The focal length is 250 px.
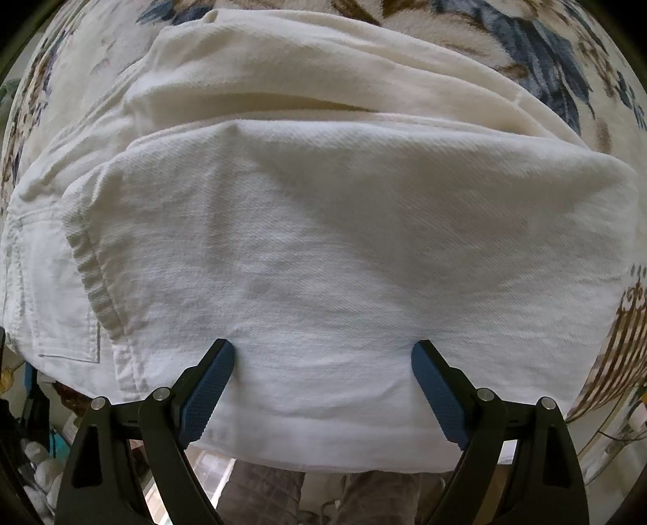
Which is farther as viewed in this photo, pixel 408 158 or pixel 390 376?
pixel 390 376

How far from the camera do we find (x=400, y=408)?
0.349ft

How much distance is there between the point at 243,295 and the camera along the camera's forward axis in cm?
10.3

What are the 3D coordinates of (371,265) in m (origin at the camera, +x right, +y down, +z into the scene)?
(0.020, -0.003, 0.096)

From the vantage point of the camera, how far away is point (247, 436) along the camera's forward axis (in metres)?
0.114

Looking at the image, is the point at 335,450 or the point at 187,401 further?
the point at 335,450

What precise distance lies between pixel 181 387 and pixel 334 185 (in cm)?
9.3

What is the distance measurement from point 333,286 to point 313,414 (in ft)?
0.224

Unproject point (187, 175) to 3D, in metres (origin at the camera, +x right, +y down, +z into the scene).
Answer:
(-0.058, -0.042, 0.090)

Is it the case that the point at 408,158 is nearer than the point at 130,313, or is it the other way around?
the point at 408,158

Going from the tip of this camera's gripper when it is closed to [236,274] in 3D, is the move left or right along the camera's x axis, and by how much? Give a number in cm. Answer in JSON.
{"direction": "left", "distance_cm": 3.6}

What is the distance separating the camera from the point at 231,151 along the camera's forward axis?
0.087m

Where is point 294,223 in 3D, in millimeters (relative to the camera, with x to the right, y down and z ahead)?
(-9, -19, 93)

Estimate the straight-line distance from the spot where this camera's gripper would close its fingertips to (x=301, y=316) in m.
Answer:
0.033

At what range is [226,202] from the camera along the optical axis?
0.093 m

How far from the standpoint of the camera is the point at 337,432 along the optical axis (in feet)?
0.362

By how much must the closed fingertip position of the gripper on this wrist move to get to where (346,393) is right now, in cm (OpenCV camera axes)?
(1.2, 2.1, -2.1)

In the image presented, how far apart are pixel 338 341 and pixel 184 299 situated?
0.250 feet

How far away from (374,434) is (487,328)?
0.264 ft

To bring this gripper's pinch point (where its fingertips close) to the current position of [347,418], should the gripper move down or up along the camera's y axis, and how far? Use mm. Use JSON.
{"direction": "down", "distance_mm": 38}

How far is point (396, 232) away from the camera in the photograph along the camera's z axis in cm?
9.0

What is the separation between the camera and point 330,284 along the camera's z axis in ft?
0.323

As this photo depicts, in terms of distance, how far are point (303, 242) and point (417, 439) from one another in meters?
0.120

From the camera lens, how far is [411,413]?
10.6 centimetres
